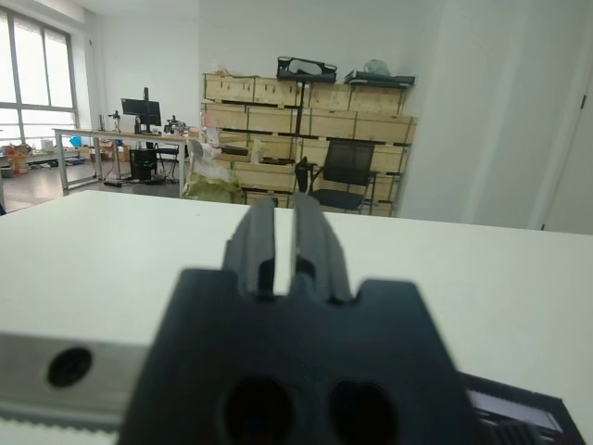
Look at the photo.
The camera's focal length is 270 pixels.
Q: Find an office chair. Give the pixel, then the depth in m. Write 'skip' for anything that's not in the picture.
A: <337, 176>, 2.5 m
